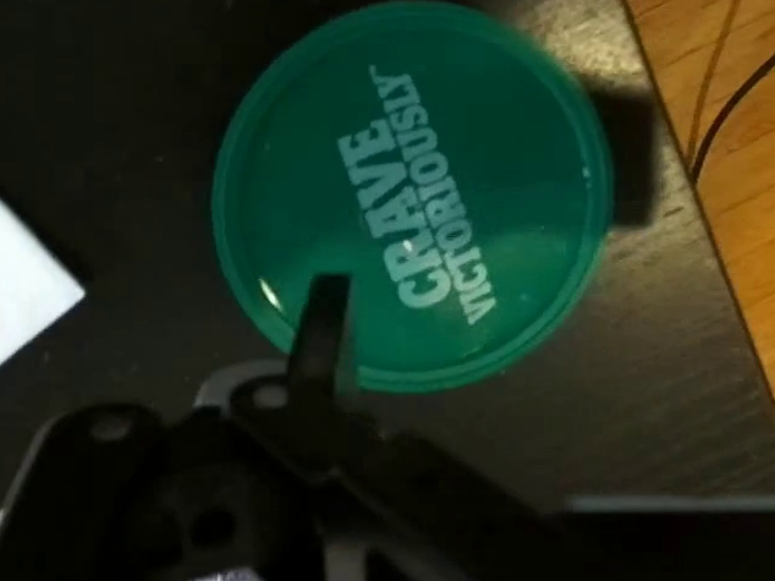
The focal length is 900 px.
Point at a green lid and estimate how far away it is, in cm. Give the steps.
Pixel: (428, 191)
Edge pixels: (237, 109), (587, 281)
Apparent size = √((587 - 237)² + (281 - 109)²) = 390 px
True size ≈ 8.8 cm
Distance = focal length × true size / apparent size = 900 × 8.8 / 390 = 20.3 cm
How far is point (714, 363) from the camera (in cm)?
22.6
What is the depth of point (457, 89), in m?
0.194
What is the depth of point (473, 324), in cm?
20.7
